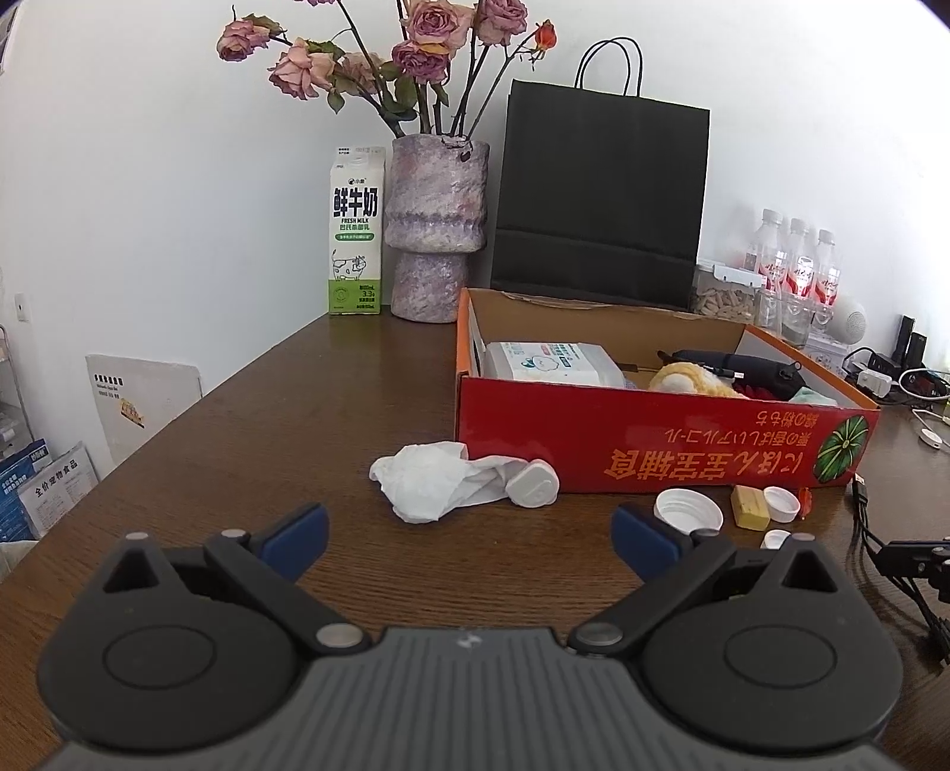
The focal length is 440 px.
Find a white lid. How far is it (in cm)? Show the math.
Location: (532, 485)
Endpoints: (514, 504), (554, 471)
Span in pixels = √((554 - 514)² + (504 - 471)²) = 52 px
Actual span ≈ 2.9 cm
Distance = focal length · actual span / span in pixels = 440 · 2.9 / 52 = 24.5 cm
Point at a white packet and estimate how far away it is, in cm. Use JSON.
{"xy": [548, 362], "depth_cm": 28.8}
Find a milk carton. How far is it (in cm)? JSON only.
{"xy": [354, 231], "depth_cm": 54.7}
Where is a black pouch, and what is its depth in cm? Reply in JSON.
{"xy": [736, 365], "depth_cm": 35.0}
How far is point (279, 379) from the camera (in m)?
0.386
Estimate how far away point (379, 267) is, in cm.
57.6
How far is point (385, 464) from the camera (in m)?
0.237
